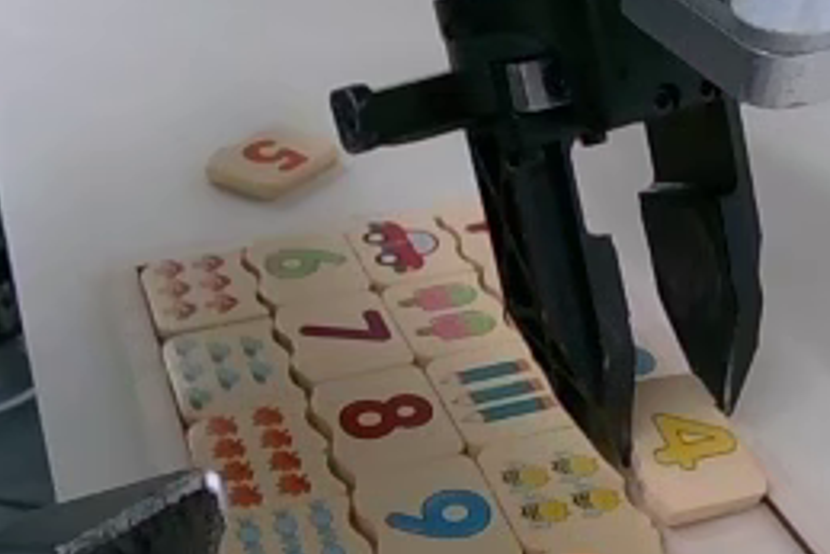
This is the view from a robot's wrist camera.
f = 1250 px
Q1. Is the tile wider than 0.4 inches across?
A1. yes

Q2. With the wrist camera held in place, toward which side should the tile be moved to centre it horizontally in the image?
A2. left

